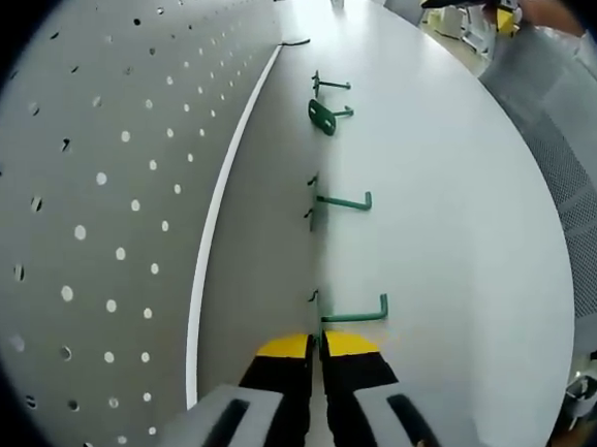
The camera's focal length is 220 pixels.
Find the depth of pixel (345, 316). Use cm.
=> 12.1
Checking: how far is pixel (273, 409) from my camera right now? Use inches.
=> 1.8
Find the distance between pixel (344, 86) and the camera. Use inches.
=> 8.6
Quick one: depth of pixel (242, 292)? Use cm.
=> 13.9
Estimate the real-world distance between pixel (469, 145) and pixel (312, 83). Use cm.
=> 19.7
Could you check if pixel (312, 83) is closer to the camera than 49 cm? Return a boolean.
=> True
